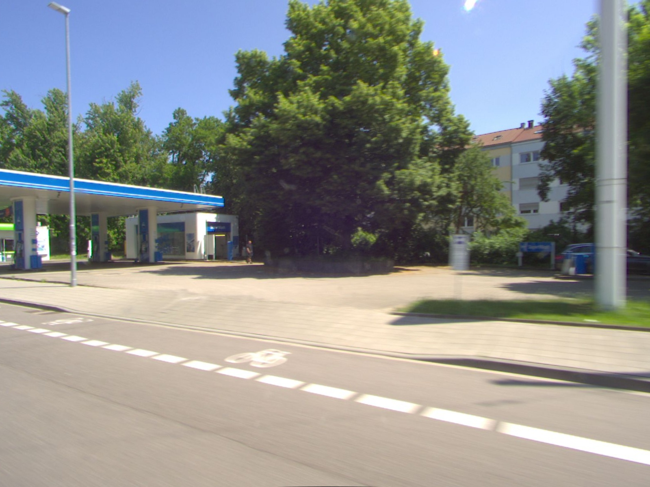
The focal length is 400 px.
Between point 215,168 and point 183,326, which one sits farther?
point 215,168

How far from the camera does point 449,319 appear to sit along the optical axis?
769cm

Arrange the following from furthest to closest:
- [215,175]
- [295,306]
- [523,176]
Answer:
[215,175] → [523,176] → [295,306]

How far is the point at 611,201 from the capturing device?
7123 mm

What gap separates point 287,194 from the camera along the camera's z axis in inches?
838

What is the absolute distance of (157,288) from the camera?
46.8ft

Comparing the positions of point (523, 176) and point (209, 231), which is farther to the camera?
point (523, 176)

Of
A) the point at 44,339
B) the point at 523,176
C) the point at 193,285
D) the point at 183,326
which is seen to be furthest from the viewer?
the point at 523,176

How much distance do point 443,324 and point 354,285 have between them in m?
7.75

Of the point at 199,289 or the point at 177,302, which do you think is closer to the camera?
the point at 177,302

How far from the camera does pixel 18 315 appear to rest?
9883 mm

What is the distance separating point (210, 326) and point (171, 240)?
118 feet

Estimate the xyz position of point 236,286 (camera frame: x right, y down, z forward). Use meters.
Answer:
(-3.34, 1.56, 15.08)

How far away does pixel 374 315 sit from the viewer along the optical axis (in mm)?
8525

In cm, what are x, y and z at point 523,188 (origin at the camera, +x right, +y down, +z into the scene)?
(2231, -598, 4472)

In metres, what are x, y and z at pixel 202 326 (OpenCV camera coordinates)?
(-2.53, 1.66, 8.21)

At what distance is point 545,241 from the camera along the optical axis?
27330mm

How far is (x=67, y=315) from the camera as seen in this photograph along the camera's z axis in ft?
32.9

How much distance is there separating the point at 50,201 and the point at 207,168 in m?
26.9

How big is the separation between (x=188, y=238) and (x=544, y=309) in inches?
1421

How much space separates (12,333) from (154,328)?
2.49m

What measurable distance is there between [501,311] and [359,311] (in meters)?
2.98

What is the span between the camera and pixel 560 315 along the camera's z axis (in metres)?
7.44
